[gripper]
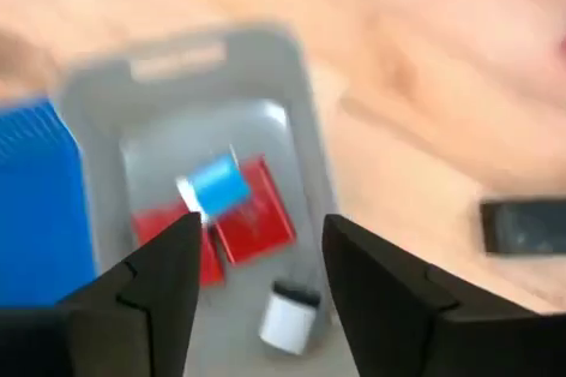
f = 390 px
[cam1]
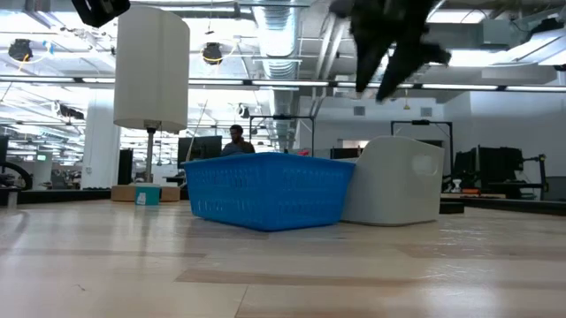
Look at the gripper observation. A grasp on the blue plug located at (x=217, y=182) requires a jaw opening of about 35 millimeters.
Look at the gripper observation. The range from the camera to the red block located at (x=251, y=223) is 241 millimeters.
